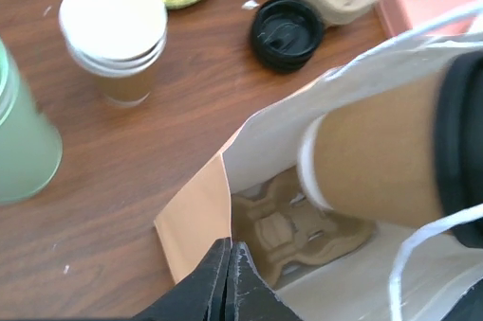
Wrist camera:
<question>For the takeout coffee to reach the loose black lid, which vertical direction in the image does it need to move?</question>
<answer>up</answer>
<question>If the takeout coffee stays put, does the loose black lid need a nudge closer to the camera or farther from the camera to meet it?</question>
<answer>closer</answer>
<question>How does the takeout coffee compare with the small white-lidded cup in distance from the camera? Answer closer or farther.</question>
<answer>closer</answer>
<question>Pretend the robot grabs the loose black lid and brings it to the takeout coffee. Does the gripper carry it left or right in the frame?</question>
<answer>right</answer>
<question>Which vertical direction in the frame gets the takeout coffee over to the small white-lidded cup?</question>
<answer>up</answer>
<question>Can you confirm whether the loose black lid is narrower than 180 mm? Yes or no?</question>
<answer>yes</answer>
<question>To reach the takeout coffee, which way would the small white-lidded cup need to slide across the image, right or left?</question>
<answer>right</answer>
